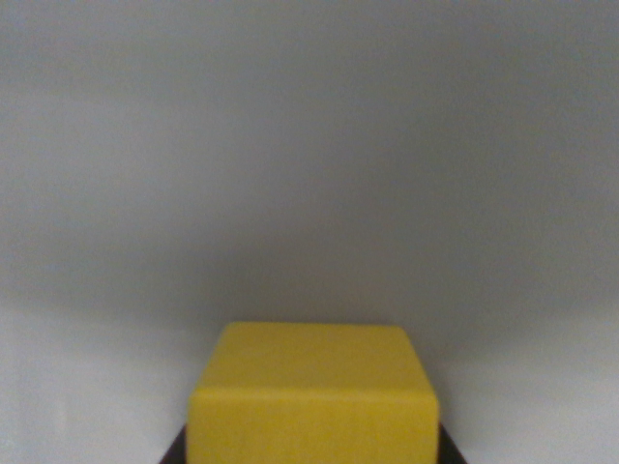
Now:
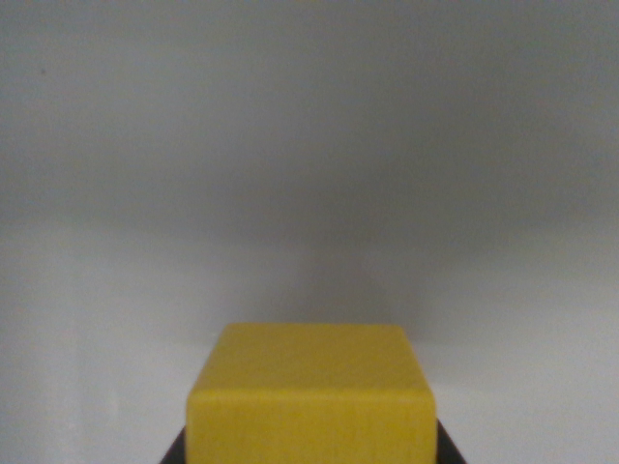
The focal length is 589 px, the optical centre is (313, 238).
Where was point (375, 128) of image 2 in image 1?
[381, 85]
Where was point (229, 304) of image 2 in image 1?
[203, 301]
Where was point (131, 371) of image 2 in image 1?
[83, 381]
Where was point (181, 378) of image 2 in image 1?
[144, 390]
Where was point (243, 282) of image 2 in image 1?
[219, 274]
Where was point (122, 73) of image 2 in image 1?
[70, 16]
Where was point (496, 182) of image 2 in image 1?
[529, 152]
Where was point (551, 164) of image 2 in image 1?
[597, 131]
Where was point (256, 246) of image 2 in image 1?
[235, 231]
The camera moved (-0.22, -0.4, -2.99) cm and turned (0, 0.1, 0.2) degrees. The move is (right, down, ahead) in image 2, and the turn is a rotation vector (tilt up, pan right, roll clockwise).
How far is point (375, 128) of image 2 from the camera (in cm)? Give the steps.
Match in image 1: (381, 85)
Lens distortion: small
With the camera's turn undone = (381, 85) rotated by (0, -0.1, -0.2) degrees = (379, 85)
Disparity in y = 85 − 128 = -43 px
Pixels from centre = 85 − 238 = -153 px
Depth = (focal length × move down − pixels from centre × move ahead) ÷ disparity = (589 × (-0.4) − (-153) × (-2.99)) ÷ (-43) = (-235.6 − 457.47) ÷ (-43) = -693.07 ÷ (-43) = 16.1 cm
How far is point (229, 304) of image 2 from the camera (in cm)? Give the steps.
Match in image 1: (203, 301)
Lens distortion: small
With the camera's turn undone = (203, 301) rotated by (0, -0.1, -0.2) degrees = (202, 301)
Disparity in x = 202 − 229 = -27 px
Pixels from centre = 202 − 313 = -111 px
Depth = (focal length × move right − pixels from centre × move ahead) ÷ disparity = (589 × (-0.22) − (-111) × (-2.99)) ÷ (-27) = (-129.58 − 331.89) ÷ (-27) = -461.47 ÷ (-27) = 17.1 cm
